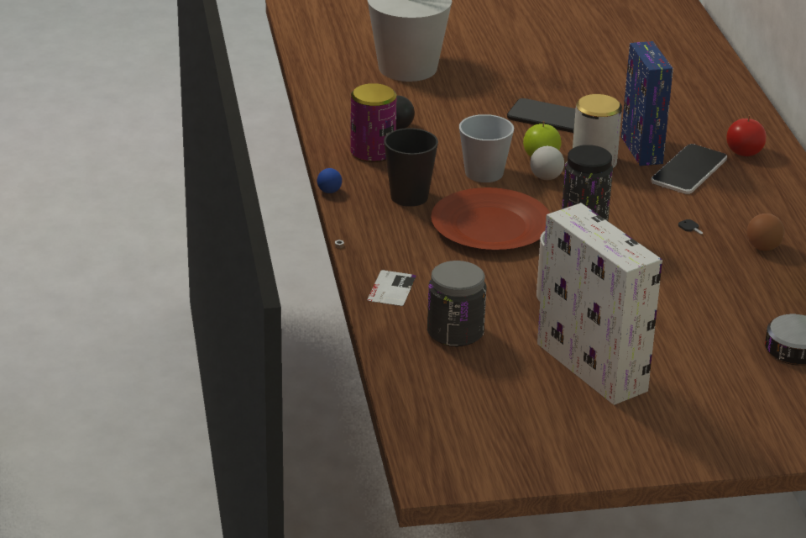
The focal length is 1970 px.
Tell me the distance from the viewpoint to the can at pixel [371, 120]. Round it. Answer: 3.2 metres
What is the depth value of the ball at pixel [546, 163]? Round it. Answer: 3.1 metres
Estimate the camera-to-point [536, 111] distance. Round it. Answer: 3.4 metres
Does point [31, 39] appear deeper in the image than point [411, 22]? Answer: Yes
